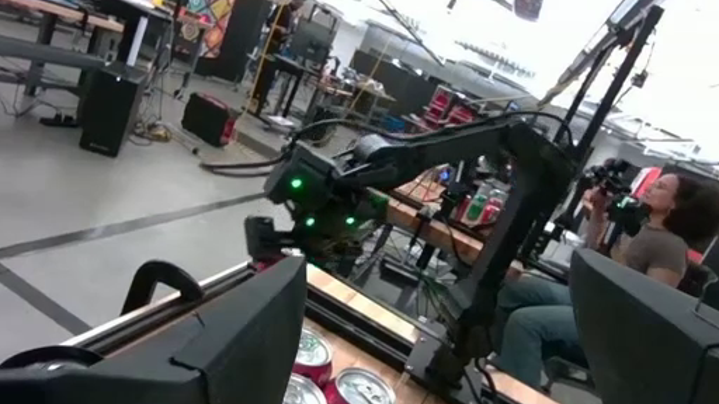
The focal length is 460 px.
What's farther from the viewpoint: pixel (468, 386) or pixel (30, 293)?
pixel (30, 293)
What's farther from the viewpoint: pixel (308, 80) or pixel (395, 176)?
pixel (308, 80)
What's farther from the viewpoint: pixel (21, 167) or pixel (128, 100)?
pixel (128, 100)
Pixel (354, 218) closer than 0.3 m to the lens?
no
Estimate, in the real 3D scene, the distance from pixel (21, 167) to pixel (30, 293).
~1.29 m
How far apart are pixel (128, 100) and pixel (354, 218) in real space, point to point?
~3.30 m
